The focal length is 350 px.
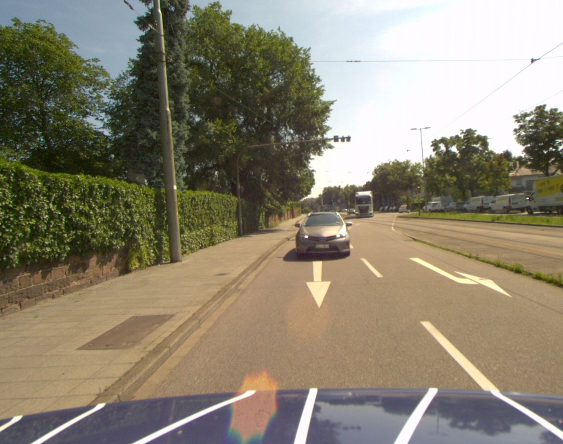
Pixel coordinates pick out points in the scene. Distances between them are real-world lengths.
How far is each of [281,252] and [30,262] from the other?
30.5 ft

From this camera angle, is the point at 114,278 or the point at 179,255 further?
the point at 179,255

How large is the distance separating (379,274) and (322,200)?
5034cm

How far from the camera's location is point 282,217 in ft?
162

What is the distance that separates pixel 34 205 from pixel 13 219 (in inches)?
16.5

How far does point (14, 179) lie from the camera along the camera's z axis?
6460 mm

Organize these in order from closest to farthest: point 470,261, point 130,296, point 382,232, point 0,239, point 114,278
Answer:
point 0,239
point 130,296
point 114,278
point 470,261
point 382,232

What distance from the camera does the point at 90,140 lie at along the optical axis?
19.5m

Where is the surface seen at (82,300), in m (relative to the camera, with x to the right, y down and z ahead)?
(-3.87, 1.54, 7.47)

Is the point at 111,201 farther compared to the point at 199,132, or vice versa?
the point at 199,132

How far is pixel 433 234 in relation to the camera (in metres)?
18.1

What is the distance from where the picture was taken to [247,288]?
8024mm

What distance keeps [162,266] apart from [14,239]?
450 centimetres

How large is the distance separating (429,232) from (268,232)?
11839 mm

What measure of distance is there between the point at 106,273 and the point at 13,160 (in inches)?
533

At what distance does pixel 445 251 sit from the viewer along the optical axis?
11.8m

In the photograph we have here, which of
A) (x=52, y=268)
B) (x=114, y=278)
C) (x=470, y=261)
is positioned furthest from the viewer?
(x=470, y=261)

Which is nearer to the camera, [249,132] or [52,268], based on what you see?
[52,268]

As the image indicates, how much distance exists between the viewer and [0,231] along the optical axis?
18.5 feet

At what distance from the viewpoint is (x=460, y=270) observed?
8547mm

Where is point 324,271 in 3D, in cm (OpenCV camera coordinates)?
(119, 132, 935)

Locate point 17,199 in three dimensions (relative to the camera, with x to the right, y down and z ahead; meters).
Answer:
(-4.04, -0.35, 5.90)

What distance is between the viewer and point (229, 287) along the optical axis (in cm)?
781
